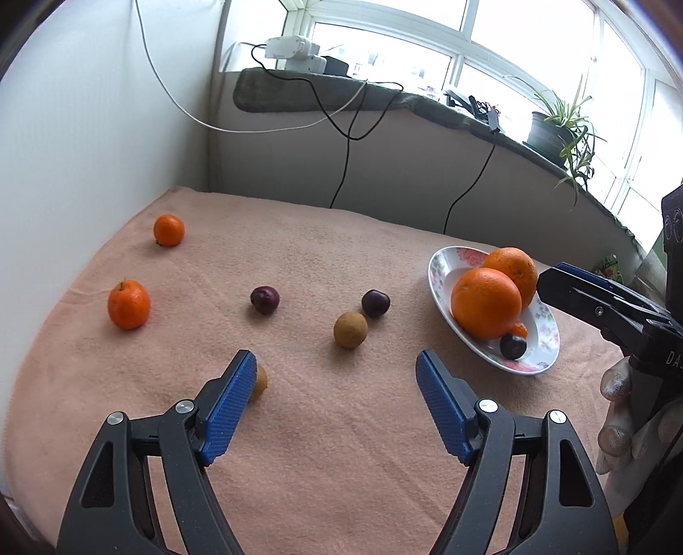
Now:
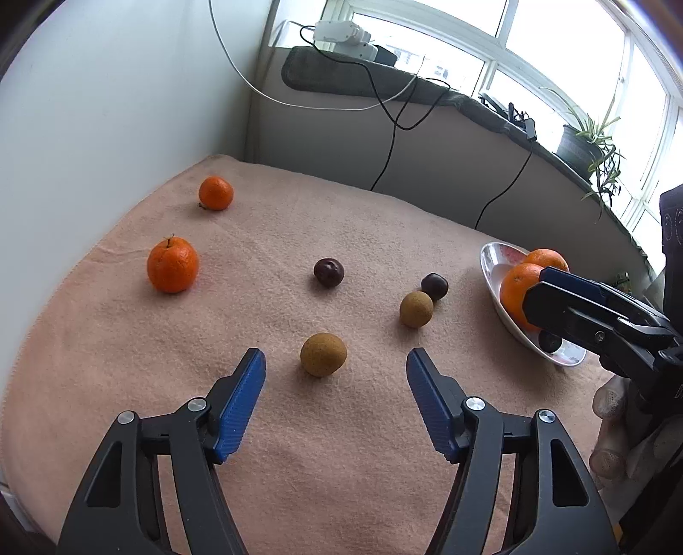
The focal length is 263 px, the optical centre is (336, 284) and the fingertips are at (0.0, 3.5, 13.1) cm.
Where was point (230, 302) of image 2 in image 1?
[176, 335]
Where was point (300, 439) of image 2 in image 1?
[230, 457]
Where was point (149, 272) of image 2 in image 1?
[109, 312]
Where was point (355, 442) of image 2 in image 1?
[281, 460]
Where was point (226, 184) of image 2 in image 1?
[176, 221]
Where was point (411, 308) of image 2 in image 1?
[340, 330]
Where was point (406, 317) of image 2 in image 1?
[338, 339]
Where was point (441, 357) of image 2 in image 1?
[378, 376]
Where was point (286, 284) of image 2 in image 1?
[224, 314]
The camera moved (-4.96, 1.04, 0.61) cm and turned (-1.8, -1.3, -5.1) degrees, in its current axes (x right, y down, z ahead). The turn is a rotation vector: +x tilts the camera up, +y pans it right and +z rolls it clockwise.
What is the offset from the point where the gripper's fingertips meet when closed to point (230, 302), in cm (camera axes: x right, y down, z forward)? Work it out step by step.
In image 1: (176, 335)
Lens distortion: too large to triangulate
Estimated depth ≈ 17.2 cm
Right of the camera ≈ -7.3 cm
Down from the camera ≈ 1.2 cm
From the fingertips = (right, down, depth) - fingertips = (-7.3, 1.2, 17.2) - (0.0, 3.5, 13.1) = (-7.3, -2.3, 4.1) cm
Is that point where the fingertips would close? no
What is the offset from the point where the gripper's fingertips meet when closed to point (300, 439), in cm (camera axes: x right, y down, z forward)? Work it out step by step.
In image 1: (230, 457)
Lens distortion: too large to triangulate
Estimated depth ≈ 12.1 cm
Right of the camera ≈ -1.9 cm
Down from the camera ≈ 8.2 cm
From the fingertips = (right, down, depth) - fingertips = (-1.9, 8.2, 12.1) - (0.0, 3.5, 13.1) = (-1.9, 4.7, -1.0) cm
Is that point where the fingertips would close? no
